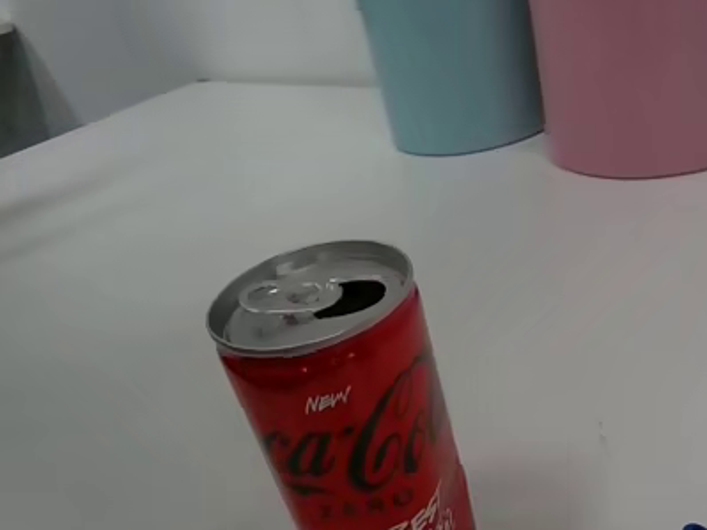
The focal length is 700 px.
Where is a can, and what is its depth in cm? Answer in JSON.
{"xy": [337, 373], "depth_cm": 15.6}
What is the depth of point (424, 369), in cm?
17.5
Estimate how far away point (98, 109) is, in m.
1.38
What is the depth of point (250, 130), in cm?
74.0
